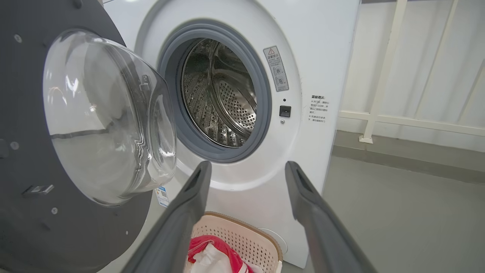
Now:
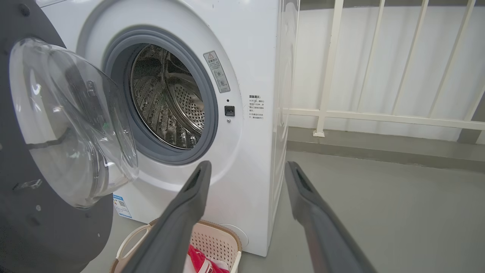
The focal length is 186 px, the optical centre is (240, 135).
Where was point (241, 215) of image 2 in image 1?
[285, 222]
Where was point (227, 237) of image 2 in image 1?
[265, 243]
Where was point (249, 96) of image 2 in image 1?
[312, 96]
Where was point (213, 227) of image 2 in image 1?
[252, 230]
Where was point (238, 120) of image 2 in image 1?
[294, 122]
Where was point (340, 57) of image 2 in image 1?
[398, 56]
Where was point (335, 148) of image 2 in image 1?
[384, 157]
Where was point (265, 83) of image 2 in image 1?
[333, 82]
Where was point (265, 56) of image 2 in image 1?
[337, 52]
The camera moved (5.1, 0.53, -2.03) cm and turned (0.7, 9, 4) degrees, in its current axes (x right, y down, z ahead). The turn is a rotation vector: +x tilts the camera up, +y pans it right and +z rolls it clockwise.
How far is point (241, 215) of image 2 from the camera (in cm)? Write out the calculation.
Same point in image 1: (285, 222)
Lens distortion: small
With the camera's turn undone = (285, 222) rotated by (-0.7, -9, -4) degrees = (261, 220)
Disparity in x = 261 − 241 = 20 px
Pixels from centre = 261 − 240 = 21 px
Depth = (focal length × move right − pixels from centre × move ahead) ÷ disparity = (186 × 5.1 − 21 × (-2.03)) ÷ 20 = (948.6 − (-42.63)) ÷ 20 = 991.23 ÷ 20 = 49.6 cm
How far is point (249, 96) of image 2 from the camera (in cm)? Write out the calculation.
Same point in image 1: (312, 96)
Lens distortion: small
With the camera's turn undone = (312, 96) rotated by (-0.7, -9, -4) degrees = (277, 96)
Disparity in x = 277 − 249 = 28 px
Pixels from centre = 277 − 240 = 37 px
Depth = (focal length × move right − pixels from centre × move ahead) ÷ disparity = (186 × 5.1 − 37 × (-2.03)) ÷ 28 = (948.6 − (-75.11)) ÷ 28 = 1023.71 ÷ 28 = 36.6 cm
